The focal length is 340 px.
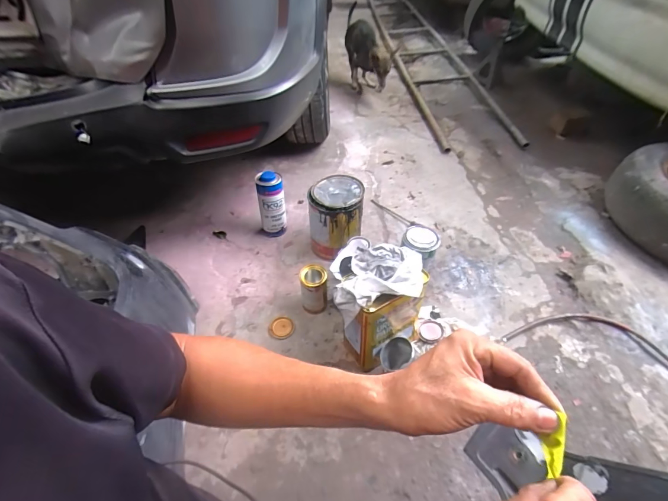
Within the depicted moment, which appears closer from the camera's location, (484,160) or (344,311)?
(344,311)

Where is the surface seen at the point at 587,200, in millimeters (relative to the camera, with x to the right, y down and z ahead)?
(947, -187, 1274)

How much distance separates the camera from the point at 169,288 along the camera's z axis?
0.833 meters

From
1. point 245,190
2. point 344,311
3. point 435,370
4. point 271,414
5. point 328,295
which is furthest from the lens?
point 245,190

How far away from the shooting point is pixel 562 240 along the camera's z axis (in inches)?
44.61

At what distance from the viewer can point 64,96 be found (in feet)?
2.417

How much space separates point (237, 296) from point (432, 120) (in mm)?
1307

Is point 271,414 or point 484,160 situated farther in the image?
point 484,160

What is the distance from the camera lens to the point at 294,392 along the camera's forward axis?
0.310 meters

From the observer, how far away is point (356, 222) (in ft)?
3.222

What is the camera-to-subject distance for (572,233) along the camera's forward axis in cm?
115.0

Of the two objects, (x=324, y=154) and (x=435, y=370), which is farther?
(x=324, y=154)

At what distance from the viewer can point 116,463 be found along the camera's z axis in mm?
206

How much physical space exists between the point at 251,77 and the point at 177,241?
0.636 metres

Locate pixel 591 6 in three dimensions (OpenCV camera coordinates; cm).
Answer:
(100.7, -95.2, 133.0)

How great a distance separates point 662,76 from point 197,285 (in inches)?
67.23

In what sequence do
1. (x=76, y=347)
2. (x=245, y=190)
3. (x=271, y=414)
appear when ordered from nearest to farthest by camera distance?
(x=76, y=347), (x=271, y=414), (x=245, y=190)

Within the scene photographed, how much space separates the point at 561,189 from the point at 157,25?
4.628 ft

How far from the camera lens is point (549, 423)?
249mm

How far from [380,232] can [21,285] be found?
3.402 feet

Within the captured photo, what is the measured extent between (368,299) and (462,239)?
24.07 inches

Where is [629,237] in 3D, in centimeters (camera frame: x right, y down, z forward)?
(95.2, -4.3, 109.5)

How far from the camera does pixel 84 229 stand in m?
0.761
